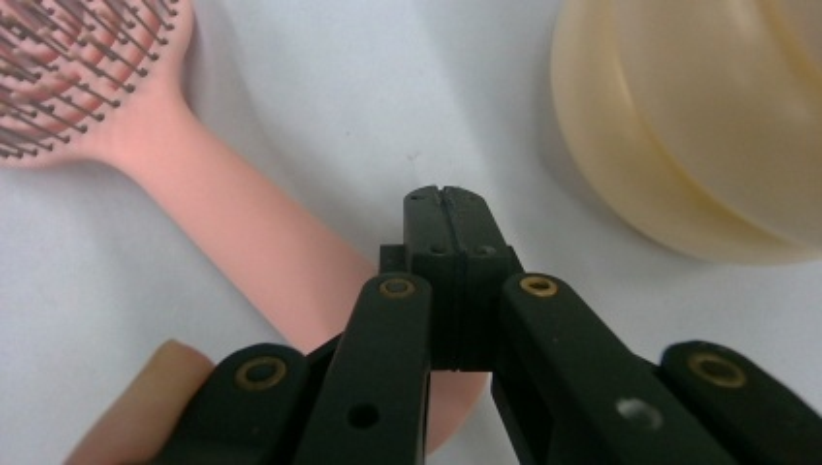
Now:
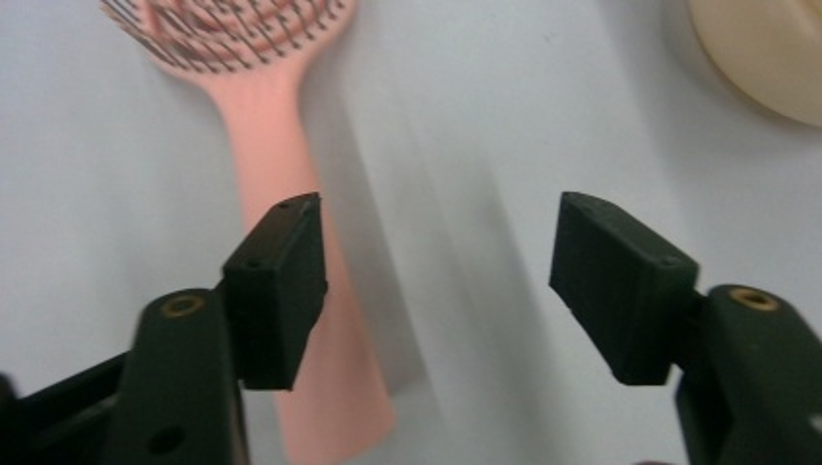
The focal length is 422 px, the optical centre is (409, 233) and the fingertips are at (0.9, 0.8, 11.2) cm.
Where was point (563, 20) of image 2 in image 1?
[427, 136]
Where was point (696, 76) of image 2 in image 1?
[575, 194]
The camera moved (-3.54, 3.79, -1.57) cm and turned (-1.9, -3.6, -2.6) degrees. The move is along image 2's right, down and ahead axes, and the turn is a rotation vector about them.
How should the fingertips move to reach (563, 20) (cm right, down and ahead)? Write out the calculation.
Same point in image 1: (427, 136)
Lens distortion: small
With the camera's turn undone = (427, 136) rotated by (1.9, 3.6, 2.6) degrees = (459, 122)
Shift in x = 459 - 563 = -104 px
Pixels from centre = 459 - 409 = 50 px
Depth = (focal length * move right - pixels from centre * move ahead) / shift = (422 * (-3.54) - 50 * (-1.57)) / (-104) = (-1493.88 - (-78.5)) / (-104) = -1415.38 / (-104) = 13.6 cm
Right of the camera = (x - centre x) * depth / focal length = (563 - 409) * 13.6 / 422 = 5.0 cm
Down from the camera = (y - centre y) * depth / focal length = (20 - 233) * 13.6 / 422 = -6.9 cm
Offset = (right, down, depth) - fingertips = (5.0, -6.9, 13.6) - (0.9, 0.8, 11.2) = (4.1, -7.7, 2.4) cm
Between the fingers? no
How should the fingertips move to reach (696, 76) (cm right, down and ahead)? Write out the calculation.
Same point in image 1: (575, 194)
Lens distortion: small
With the camera's turn undone = (575, 194) rotated by (1.9, 3.6, 2.6) degrees = (609, 187)
Shift in y = 187 - 76 = 111 px
Pixels from centre = 187 - 233 = -46 px
Depth = (focal length * move down - pixels from centre * move ahead) / shift = (422 * 3.79 - (-46) * (-1.57)) / 111 = (1599.38 - 72.22) / 111 = 1527.16 / 111 = 13.8 cm
Right of the camera = (x - centre x) * depth / focal length = (696 - 409) * 13.8 / 422 = 9.4 cm
Down from the camera = (y - centre y) * depth / focal length = (76 - 233) * 13.8 / 422 = -5.1 cm
Offset = (right, down, depth) - fingertips = (9.4, -5.1, 13.8) - (0.9, 0.8, 11.2) = (8.5, -5.9, 2.6) cm
Between the fingers? no
